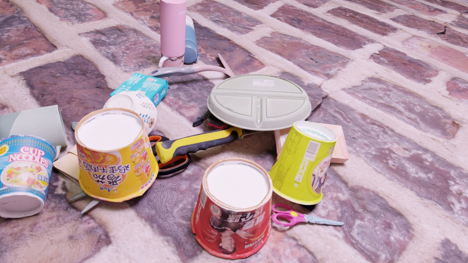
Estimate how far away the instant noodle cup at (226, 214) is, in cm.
54.2
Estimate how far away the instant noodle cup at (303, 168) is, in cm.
60.9
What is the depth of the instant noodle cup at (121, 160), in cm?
57.4
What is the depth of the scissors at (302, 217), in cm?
59.3
